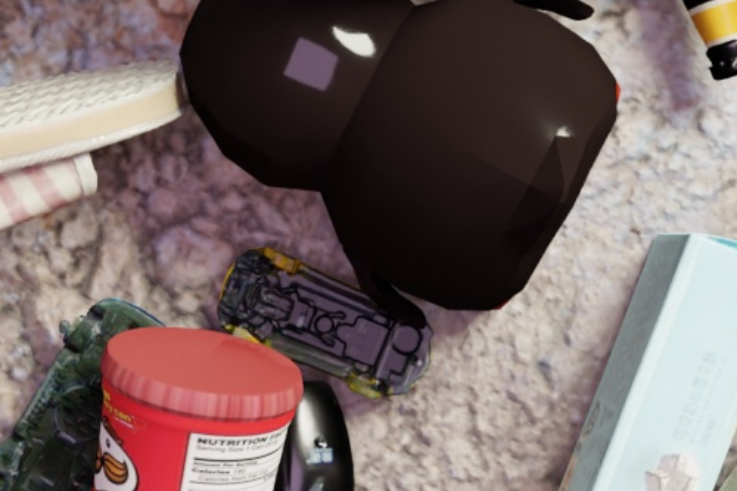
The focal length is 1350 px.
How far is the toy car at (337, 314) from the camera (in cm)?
64.2
